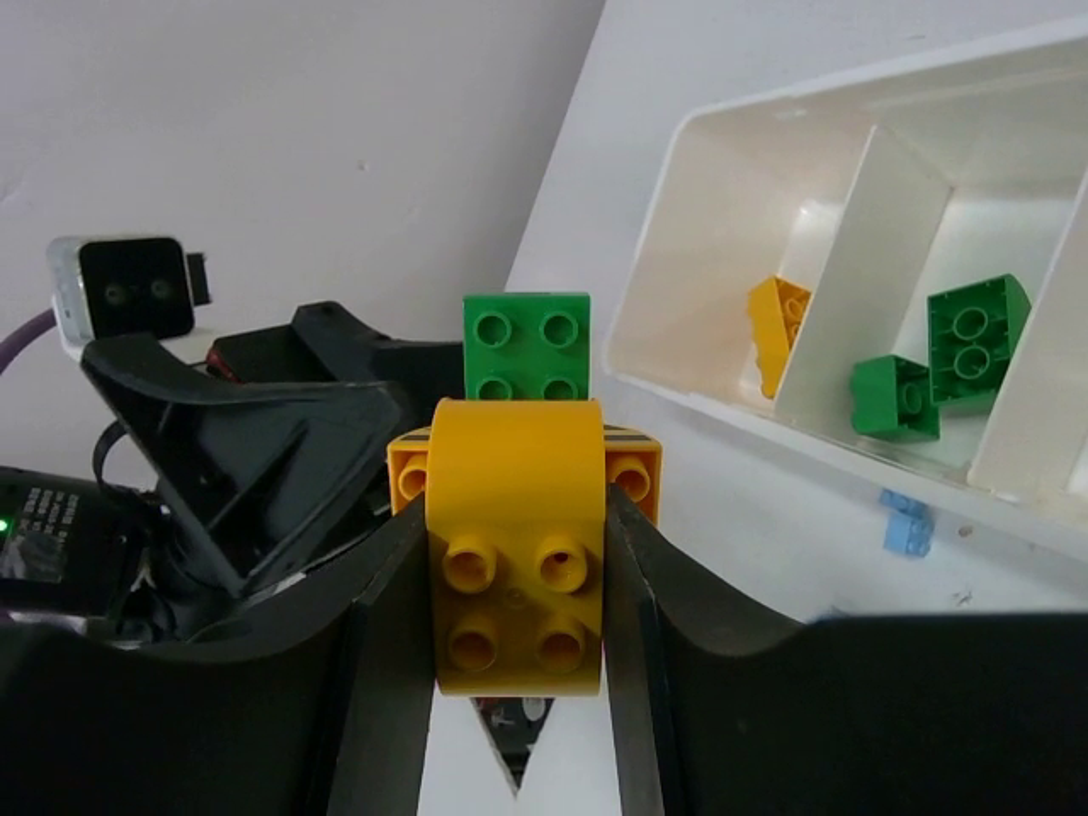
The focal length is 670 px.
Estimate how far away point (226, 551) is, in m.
0.201
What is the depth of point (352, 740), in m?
0.073
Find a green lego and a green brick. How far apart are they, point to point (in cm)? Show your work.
Green lego: pixel (527, 340), depth ≈ 16.0 cm
Green brick: pixel (976, 322), depth ≈ 26.3 cm
Offset in the image plane ≈ 17.6 cm
Depth offset = 26.3 − 16.0 = 10.3 cm
Straight-line distance = √(offset in the image plane² + depth offset²) = √(17.6² + 10.3²) = 20.4 cm
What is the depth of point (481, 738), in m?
0.558
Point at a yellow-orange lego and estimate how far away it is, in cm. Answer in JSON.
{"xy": [776, 301], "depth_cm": 34.0}
